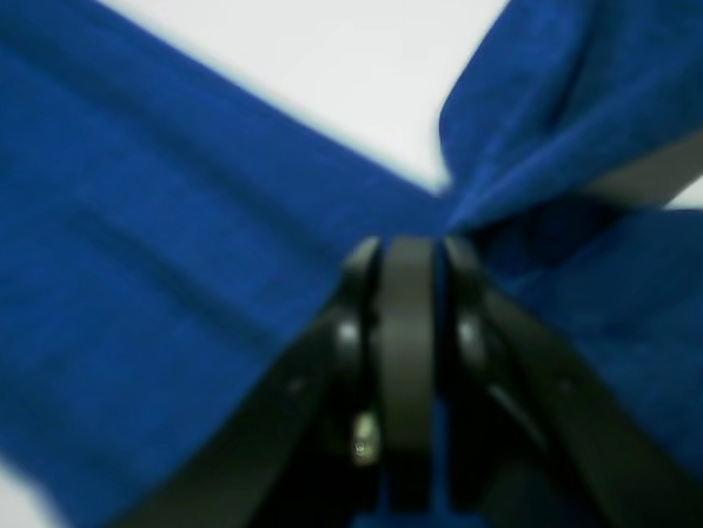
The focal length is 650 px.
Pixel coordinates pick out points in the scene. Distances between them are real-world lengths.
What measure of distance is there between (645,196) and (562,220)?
24mm

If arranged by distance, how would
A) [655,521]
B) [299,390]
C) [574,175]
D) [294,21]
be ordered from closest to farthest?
[655,521], [299,390], [574,175], [294,21]

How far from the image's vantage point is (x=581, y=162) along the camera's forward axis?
16.8 cm

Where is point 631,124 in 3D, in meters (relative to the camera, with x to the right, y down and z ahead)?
(0.075, -0.038, 0.167)

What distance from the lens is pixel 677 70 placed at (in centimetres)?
16.7

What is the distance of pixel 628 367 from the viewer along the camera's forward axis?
154 millimetres

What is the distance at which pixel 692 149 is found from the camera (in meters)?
0.17

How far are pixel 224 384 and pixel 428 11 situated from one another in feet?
0.46

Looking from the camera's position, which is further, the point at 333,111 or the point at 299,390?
the point at 333,111

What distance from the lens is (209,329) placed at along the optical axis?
0.23 m

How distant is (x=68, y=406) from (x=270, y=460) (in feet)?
0.64

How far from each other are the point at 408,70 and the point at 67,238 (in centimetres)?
13.7

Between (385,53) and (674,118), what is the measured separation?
10.0cm

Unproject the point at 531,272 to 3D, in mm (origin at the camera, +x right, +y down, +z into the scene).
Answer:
(50, 2, 175)

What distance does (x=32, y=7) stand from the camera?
290 mm

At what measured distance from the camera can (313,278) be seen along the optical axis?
216 mm

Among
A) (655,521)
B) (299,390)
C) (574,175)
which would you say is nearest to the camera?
(655,521)

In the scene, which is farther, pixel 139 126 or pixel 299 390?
pixel 139 126

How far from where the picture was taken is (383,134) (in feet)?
0.72

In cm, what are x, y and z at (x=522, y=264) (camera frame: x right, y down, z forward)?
(4.8, 0.0, 17.5)

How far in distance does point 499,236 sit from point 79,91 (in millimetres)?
179

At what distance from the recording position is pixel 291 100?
235mm

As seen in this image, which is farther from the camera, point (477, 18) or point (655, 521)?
point (477, 18)
